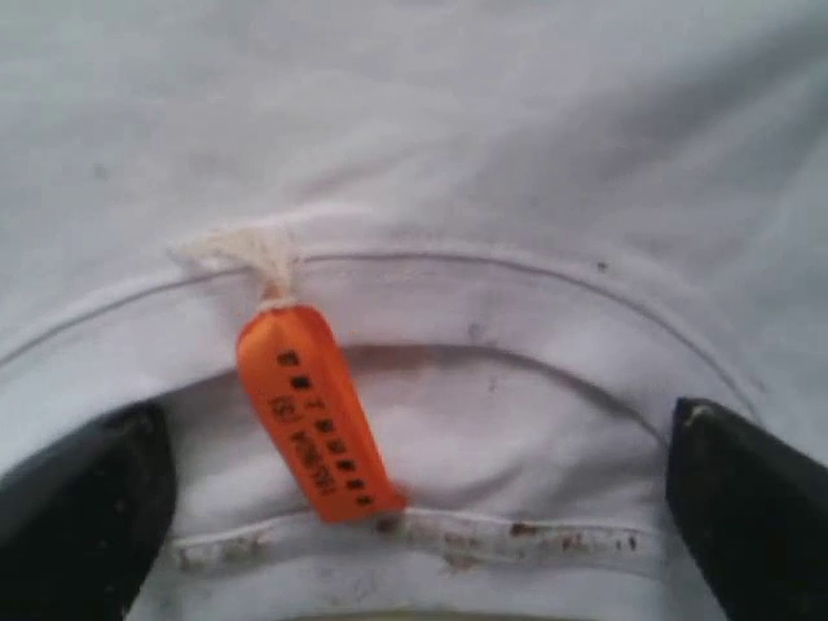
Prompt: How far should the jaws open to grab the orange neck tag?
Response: 15 mm

